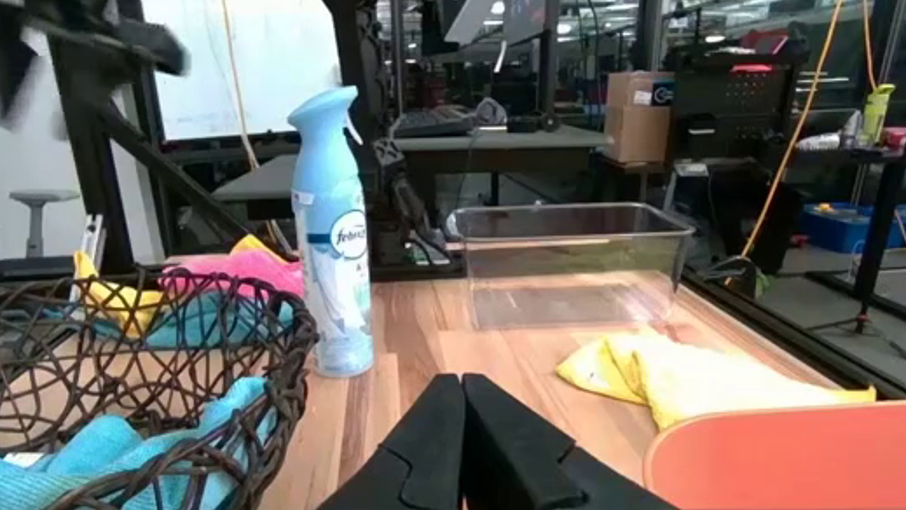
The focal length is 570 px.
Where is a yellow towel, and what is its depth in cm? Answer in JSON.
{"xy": [699, 374], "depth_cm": 46.1}
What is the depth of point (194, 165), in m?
2.978
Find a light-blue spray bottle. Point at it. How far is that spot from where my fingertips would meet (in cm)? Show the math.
Where the fingertips would meet: at (466, 399), depth ≈ 10.9 cm
Light-blue spray bottle: at (336, 233), depth ≈ 46.7 cm
Ahead = object depth − fingertip depth = 46.7 − 10.9 = 35.8 cm
Right of the fingertips ≈ -7.2 cm
Down from the fingertips ≈ -7.6 cm
Straight-line distance = √(ahead² + right² + down²) = √(35.8² + (-7.2)² + (-7.6)²) = 37.3 cm
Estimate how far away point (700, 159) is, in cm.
240.6
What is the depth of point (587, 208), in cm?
69.8
